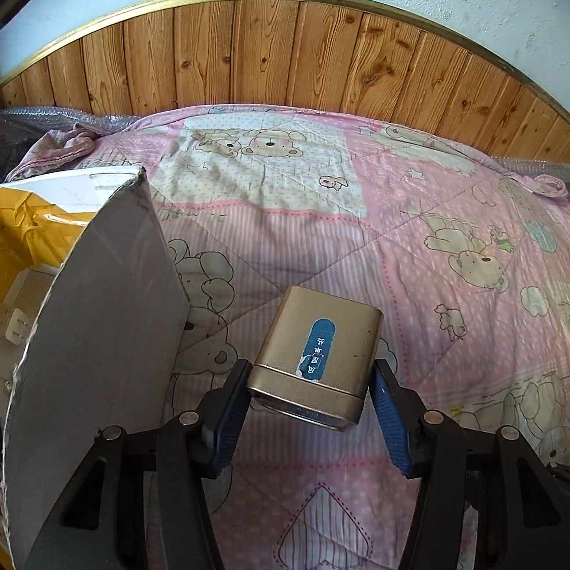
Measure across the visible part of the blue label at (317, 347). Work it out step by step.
Actual span ≈ 2.7 cm
Endpoints: (307, 379), (327, 319)
Span in pixels = sqrt((327 - 307)^2 + (379 - 319)^2) = 63 px
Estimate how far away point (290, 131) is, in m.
0.349
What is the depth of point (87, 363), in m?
0.072
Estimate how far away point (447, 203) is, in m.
0.317
